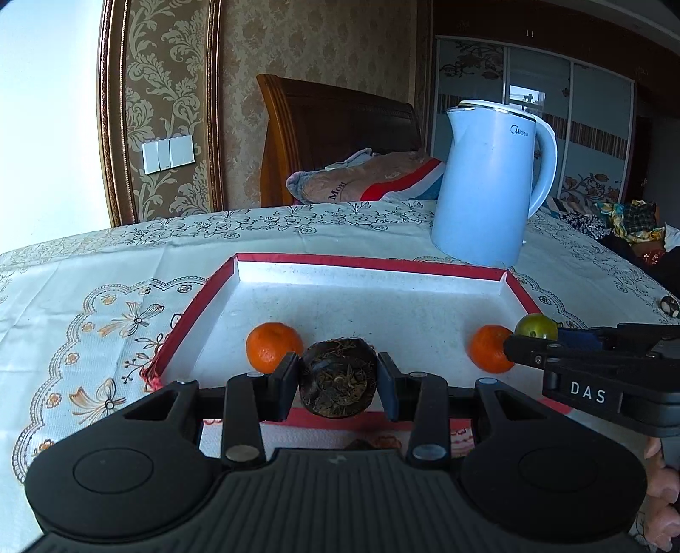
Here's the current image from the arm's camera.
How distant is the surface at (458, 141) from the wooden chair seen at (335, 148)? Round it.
112 cm
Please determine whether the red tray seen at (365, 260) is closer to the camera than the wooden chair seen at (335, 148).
yes
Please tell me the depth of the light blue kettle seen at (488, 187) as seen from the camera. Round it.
39 cm
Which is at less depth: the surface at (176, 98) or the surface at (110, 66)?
the surface at (110, 66)
